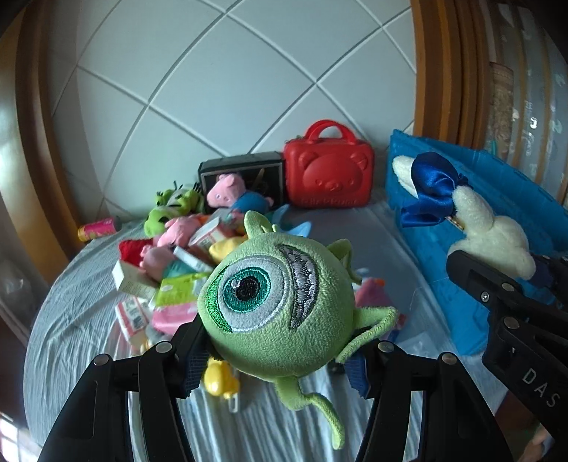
**How far is pixel [295, 324] from pixel [442, 360] (centimeters)? Answer in JSON.**
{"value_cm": 5.8}

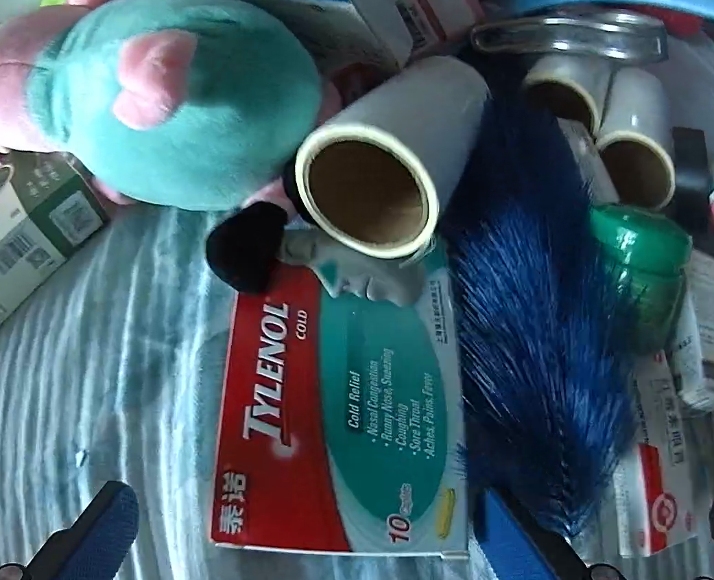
**How far is pixel [178, 480] from pixel [336, 174] (centimeters)? Answer in JSON.**
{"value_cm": 11.1}

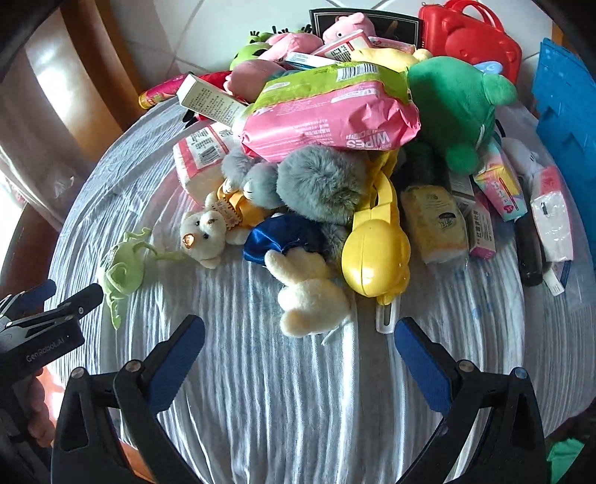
**How far is pixel [482, 262] from pixel [472, 273] (centimeters)? Answer in JSON.**
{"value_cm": 2.1}

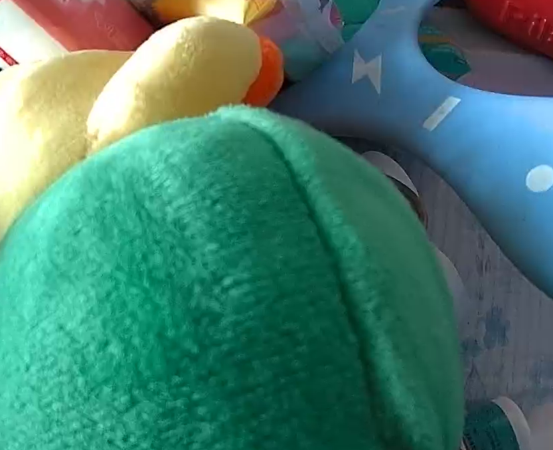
**How far is pixel [2, 368] from pixel [27, 121] (centimeters)? Answer in JSON.**
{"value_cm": 5.7}

